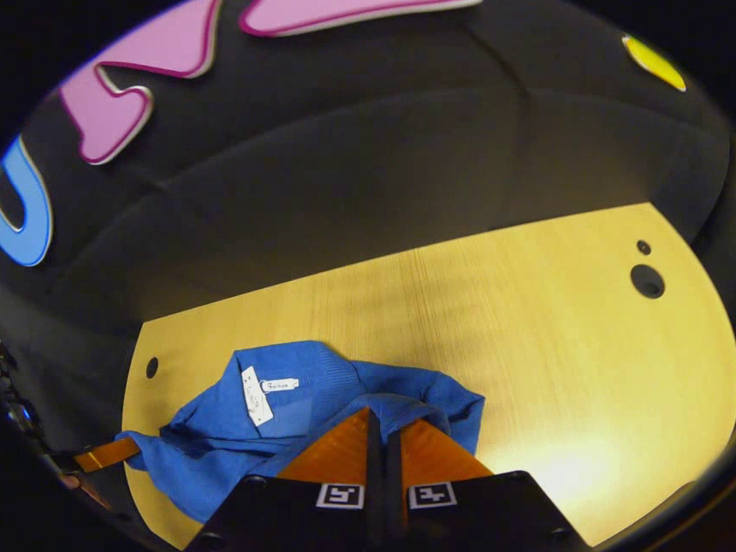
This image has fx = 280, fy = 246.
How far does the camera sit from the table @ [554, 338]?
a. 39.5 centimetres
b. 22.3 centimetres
b
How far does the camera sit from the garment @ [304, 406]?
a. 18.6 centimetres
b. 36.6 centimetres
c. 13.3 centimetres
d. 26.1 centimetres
d
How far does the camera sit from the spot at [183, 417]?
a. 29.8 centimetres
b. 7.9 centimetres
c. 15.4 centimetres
a
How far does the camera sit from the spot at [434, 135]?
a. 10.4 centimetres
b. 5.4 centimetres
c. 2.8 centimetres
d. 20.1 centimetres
d
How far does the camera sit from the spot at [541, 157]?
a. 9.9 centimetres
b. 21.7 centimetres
b
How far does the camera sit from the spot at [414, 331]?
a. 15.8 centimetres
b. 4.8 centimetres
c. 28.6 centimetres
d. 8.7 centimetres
c
